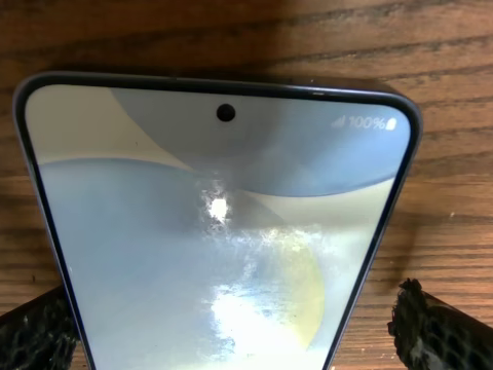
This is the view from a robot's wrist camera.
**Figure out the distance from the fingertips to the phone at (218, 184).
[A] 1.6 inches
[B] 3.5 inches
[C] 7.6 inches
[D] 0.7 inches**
A

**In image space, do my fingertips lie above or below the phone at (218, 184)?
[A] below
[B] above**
A

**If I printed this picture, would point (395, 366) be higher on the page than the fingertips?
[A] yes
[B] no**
B

